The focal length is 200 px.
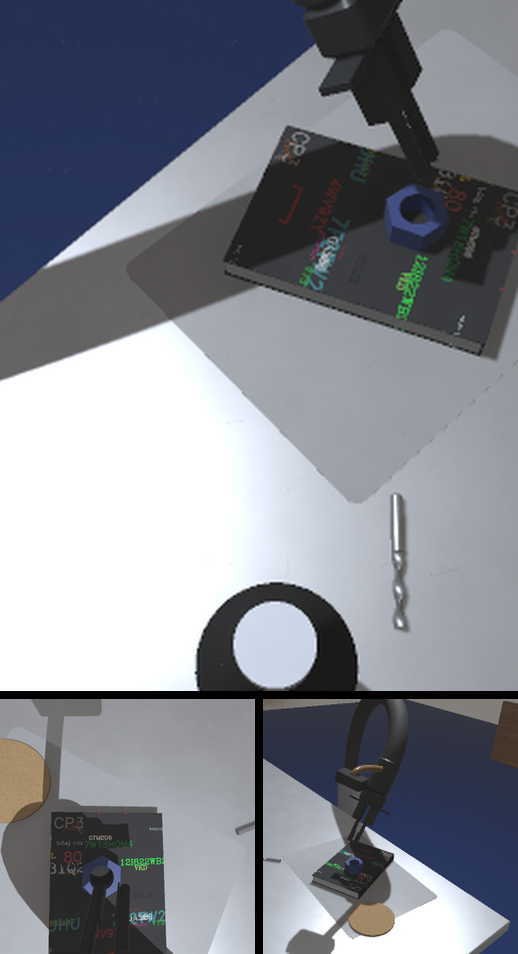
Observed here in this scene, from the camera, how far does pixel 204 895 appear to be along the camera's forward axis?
0.258 meters

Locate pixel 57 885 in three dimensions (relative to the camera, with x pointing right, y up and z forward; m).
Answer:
(-0.075, -0.064, 0.218)

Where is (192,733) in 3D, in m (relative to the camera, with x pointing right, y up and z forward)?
(0.093, 0.132, 0.279)

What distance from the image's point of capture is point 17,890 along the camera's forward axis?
9.02 inches

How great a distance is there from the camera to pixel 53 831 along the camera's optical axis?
22.3cm

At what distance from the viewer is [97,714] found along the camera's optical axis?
0.861 feet

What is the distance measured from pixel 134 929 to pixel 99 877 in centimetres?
7.1

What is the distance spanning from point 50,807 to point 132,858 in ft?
0.379

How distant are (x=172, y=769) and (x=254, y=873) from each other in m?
0.184

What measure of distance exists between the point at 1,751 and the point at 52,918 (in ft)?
0.646

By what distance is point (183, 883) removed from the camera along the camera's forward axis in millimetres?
255

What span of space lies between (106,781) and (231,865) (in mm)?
202

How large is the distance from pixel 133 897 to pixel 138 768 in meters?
0.162

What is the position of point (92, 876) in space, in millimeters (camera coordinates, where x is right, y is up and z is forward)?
(-39, -55, 224)

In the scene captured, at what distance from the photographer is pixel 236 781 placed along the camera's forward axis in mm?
281

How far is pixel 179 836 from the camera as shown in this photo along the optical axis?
261mm

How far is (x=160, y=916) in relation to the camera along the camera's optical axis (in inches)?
9.02

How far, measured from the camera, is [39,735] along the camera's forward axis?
0.819ft
